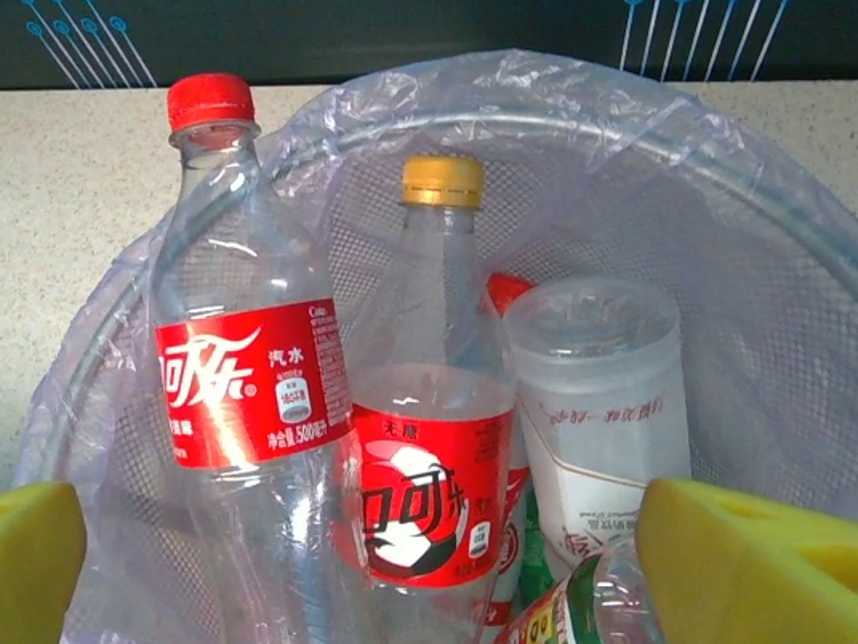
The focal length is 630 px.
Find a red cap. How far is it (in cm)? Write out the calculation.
Pixel: (199, 98)
Endpoints: (168, 104), (249, 94)
Apparent span = sqrt((249 - 168)^2 + (104 - 94)^2) = 82 px
Real span ≈ 2.8 cm
Depth = focal length * real span / apparent span = 630 * 2.8 / 82 = 21.5 cm
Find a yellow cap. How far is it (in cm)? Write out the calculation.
Pixel: (441, 181)
Endpoints: (402, 182), (482, 182)
Apparent span = 482 - 402 = 80 px
Real span ≈ 3.0 cm
Depth = focal length * real span / apparent span = 630 * 3.0 / 80 = 23.6 cm
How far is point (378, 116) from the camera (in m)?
0.235
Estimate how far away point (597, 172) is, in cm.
22.8
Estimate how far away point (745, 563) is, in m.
0.070
